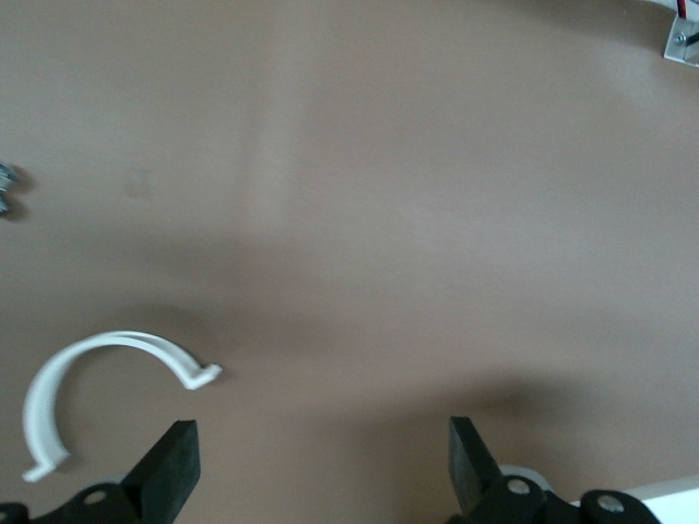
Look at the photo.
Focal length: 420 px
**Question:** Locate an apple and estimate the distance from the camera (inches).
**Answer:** No apple in view, so I can't say.

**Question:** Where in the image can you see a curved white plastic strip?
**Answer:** (63, 365)

